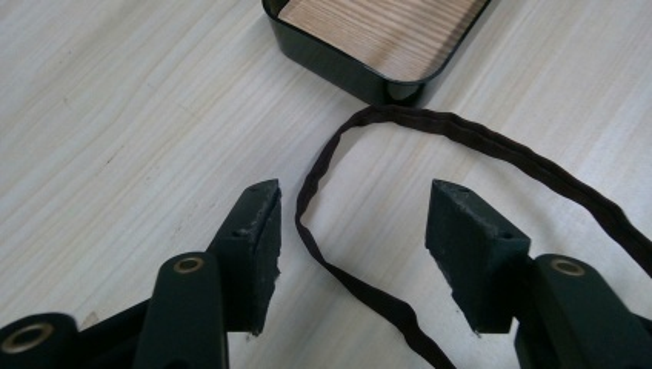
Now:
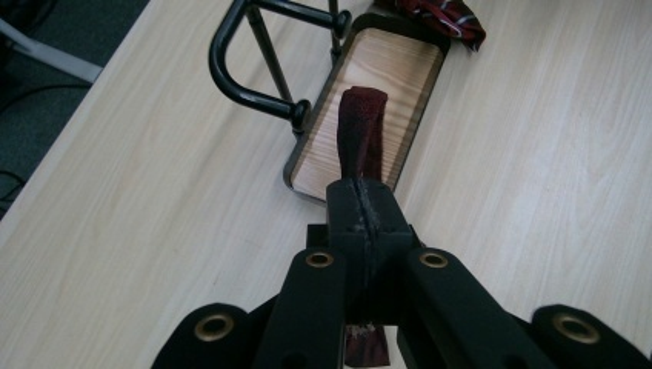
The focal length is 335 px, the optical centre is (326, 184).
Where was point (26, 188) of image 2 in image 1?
out of view
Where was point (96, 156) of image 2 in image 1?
out of view
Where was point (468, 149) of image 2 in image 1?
[593, 31]
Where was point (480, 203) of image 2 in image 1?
[603, 120]
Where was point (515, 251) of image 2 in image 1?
out of view
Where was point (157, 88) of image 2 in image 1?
out of view
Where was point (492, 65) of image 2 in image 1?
out of view
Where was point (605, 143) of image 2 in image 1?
out of view
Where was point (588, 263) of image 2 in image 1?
out of view
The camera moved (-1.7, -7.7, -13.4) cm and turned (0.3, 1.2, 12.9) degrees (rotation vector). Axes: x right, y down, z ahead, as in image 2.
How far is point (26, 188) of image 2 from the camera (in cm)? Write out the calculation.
Same point in image 1: out of view, so can't triangulate
Estimated depth ≈ 36.7 cm
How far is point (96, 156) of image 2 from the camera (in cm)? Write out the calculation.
Same point in image 1: out of view, so can't triangulate
Estimated depth ≈ 36.5 cm
